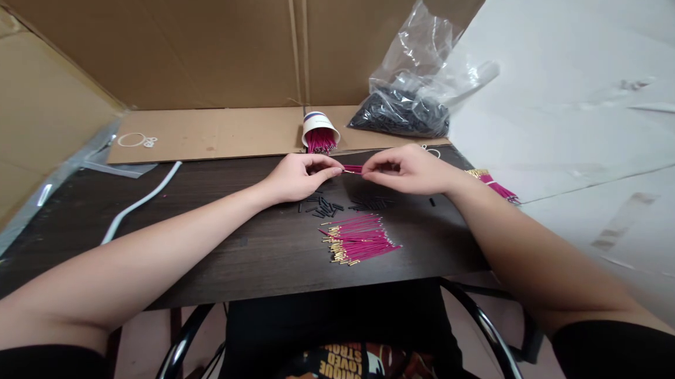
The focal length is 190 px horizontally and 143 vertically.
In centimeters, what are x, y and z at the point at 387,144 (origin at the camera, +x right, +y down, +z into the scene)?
(11.5, -13.7, 42.7)

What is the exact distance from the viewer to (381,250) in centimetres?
28.1

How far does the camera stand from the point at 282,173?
26.6 cm

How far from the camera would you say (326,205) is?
0.321 meters

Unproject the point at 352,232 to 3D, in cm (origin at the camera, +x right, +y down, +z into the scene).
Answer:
(2.3, 9.0, 29.4)

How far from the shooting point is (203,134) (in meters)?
0.377

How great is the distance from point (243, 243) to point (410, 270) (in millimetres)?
249

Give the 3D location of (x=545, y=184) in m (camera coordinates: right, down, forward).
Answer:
(0.343, -0.010, 0.319)

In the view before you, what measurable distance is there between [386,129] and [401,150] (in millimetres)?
188

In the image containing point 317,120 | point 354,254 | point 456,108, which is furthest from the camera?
point 456,108

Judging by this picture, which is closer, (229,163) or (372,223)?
(372,223)

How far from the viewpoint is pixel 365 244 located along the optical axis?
283mm

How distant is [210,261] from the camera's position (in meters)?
0.254

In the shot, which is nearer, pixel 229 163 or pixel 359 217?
pixel 359 217

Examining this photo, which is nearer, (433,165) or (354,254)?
(433,165)

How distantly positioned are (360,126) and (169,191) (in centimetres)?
41.4

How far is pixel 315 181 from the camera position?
285 mm

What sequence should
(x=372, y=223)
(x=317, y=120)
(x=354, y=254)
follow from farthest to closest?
(x=317, y=120)
(x=372, y=223)
(x=354, y=254)

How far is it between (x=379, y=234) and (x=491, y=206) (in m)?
0.154

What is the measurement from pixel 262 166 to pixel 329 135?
0.160 meters

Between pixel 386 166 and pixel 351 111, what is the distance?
26.1cm

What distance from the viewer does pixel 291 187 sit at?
0.264 meters

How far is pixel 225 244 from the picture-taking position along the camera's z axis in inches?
10.57
